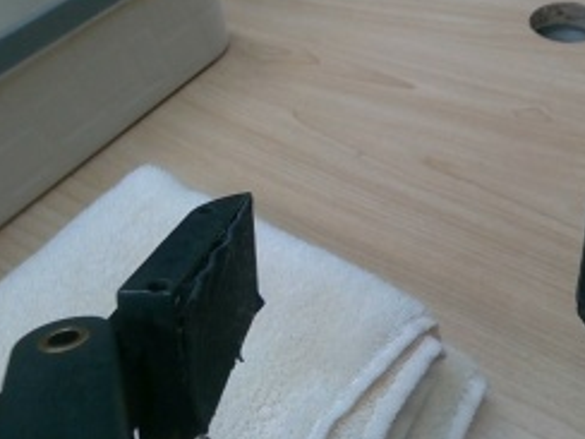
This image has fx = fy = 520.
Straight-line distance, the surface at column 528, row 113 to the surface at column 552, row 205: 66 mm.
Measured point to point, the surface at column 94, row 389 and the surface at column 61, row 281 are 148 mm apart.
The depth gap between the surface at column 109, row 404 and the farther surface at column 61, row 281 is 138 mm.
